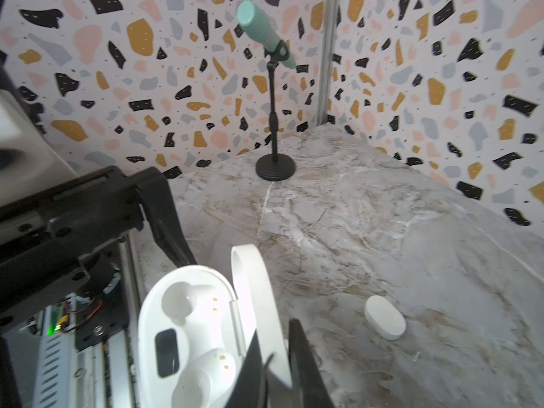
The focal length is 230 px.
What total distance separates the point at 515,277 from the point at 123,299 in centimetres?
67.9

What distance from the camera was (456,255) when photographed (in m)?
0.431

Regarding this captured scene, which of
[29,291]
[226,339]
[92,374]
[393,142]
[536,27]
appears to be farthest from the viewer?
[393,142]

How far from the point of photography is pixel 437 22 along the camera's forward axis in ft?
1.621

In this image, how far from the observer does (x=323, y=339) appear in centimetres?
34.1

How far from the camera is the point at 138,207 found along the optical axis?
0.186 meters

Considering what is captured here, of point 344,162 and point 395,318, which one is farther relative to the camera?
point 344,162

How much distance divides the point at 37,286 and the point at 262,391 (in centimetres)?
17.9

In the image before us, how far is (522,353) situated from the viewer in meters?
0.315

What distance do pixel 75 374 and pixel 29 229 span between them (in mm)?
301

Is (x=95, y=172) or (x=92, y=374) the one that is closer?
(x=95, y=172)

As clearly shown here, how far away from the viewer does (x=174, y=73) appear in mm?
588

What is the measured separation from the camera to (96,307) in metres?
0.382

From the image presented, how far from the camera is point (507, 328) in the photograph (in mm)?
338

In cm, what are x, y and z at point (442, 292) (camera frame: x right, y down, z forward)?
(29.2, 14.1, 38.3)

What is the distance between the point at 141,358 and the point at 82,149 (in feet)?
2.154

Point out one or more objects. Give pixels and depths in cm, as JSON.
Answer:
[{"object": "white charging case", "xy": [184, 339], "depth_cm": 9.7}, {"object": "microphone stand", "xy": [275, 169], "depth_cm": 63.2}]

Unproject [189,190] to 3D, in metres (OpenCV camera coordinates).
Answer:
(-0.215, -0.033, 0.608)
